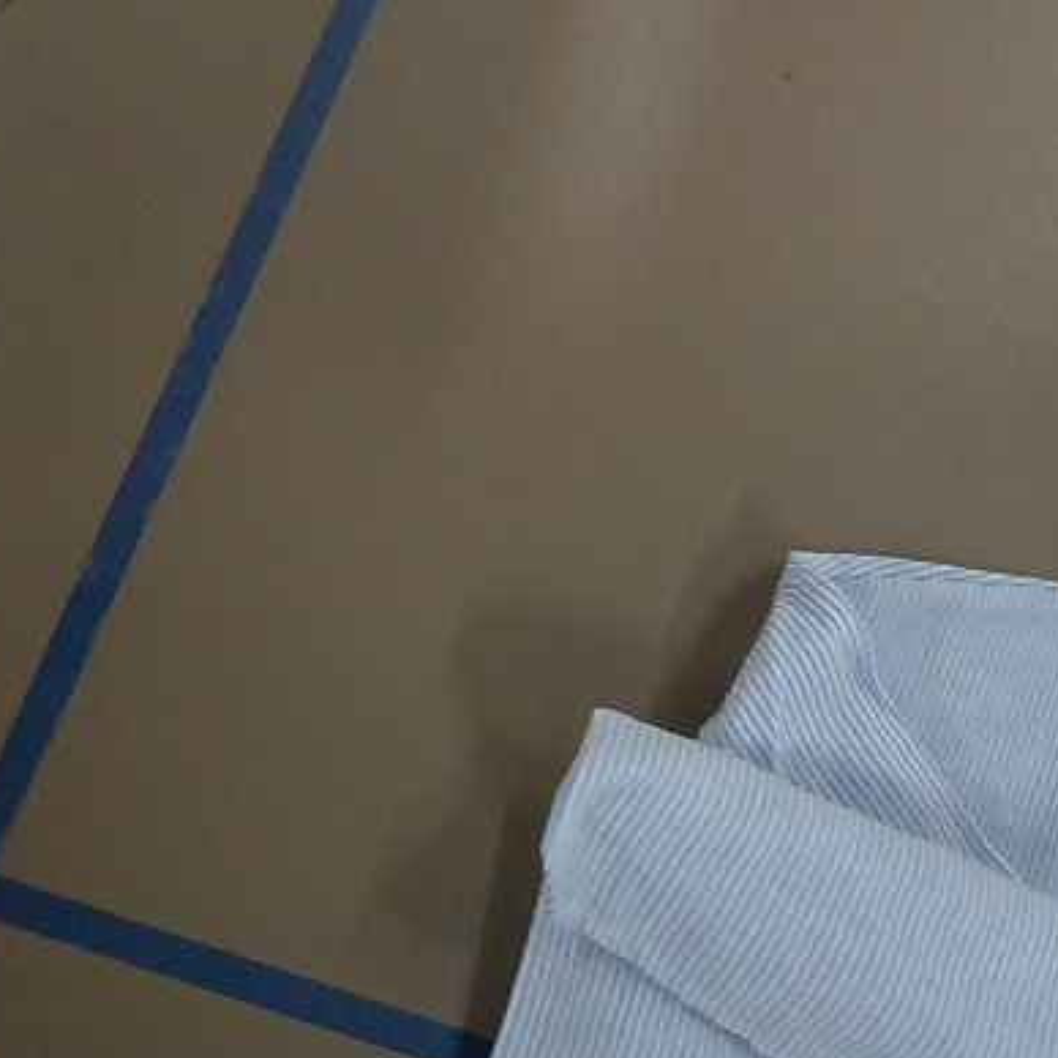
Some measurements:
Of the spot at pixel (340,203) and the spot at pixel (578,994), the spot at pixel (578,994) is higher.
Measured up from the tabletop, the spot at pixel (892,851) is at 4.2 cm.
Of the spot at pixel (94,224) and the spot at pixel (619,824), the spot at pixel (94,224) is lower.
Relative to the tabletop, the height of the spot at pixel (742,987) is 3.8 cm.
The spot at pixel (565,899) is 3.2 cm above the tabletop.
